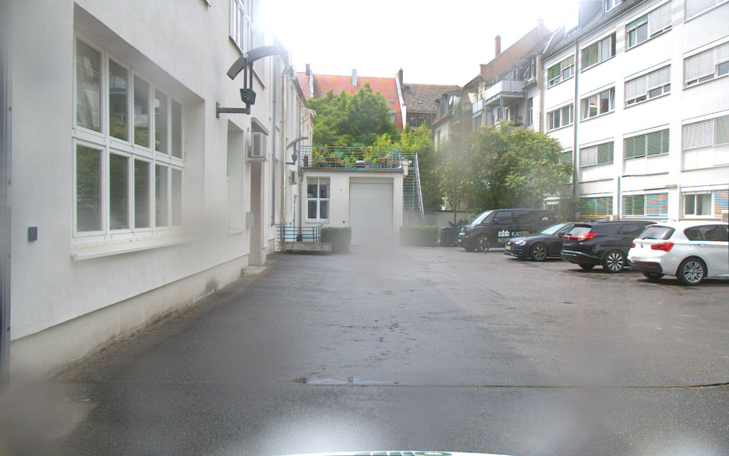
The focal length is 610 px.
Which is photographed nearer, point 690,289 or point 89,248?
point 89,248

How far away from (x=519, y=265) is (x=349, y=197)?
16811 mm

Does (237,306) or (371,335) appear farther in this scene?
(237,306)

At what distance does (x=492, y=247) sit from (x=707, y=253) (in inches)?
572

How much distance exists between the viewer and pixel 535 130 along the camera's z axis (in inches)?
1682

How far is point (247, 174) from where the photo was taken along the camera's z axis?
13927 millimetres

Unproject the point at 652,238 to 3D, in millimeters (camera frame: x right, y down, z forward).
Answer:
(6758, 324, 14686)

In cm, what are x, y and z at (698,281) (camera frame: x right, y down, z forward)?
(749, 124, 1400)

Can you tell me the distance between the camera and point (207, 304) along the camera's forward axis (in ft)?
31.3

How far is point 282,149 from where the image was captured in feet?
82.5

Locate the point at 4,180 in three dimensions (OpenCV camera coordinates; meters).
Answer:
(-2.59, -0.30, 4.34)

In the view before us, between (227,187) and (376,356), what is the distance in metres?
6.60

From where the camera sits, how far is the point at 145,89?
29.7ft

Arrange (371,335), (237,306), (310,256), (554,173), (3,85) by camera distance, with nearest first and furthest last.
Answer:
(3,85) → (371,335) → (237,306) → (310,256) → (554,173)

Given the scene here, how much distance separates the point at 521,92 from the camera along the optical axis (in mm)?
48389

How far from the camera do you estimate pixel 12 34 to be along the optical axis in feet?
14.3

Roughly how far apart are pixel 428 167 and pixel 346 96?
23289 millimetres

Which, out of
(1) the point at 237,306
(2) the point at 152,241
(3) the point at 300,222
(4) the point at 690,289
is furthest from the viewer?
(3) the point at 300,222

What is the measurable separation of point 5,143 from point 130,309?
2.88 meters

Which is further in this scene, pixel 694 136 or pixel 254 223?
pixel 694 136

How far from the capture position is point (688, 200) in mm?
30171

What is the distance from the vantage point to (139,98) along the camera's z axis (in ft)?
29.1

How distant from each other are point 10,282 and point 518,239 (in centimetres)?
1977
